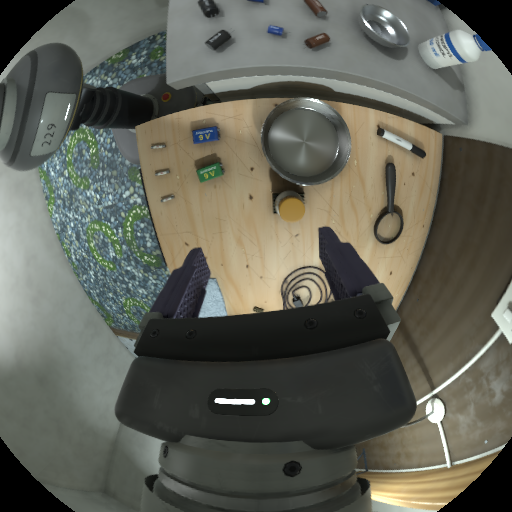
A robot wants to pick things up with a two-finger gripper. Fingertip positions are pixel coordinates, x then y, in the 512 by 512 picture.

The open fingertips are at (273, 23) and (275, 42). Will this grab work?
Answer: Yes

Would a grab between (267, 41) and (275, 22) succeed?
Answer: Yes

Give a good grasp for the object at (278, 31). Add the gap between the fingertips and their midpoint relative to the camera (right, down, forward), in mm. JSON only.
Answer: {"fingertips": [[272, 40], [278, 25]], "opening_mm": 34, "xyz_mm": [27, -308, 125]}

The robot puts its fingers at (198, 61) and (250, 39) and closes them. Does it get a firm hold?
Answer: No

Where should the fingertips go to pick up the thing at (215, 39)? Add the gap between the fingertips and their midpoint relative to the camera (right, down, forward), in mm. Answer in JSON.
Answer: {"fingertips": [[194, 56], [244, 32]], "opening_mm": 79, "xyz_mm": [-50, -293, 136]}

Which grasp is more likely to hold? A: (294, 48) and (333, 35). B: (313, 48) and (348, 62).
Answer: A

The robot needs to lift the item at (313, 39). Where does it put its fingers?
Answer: [[308, 33], [324, 51]]

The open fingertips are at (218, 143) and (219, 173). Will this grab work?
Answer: No

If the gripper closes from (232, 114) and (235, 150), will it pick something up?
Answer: No

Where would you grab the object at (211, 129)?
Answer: [[206, 123], [209, 147]]

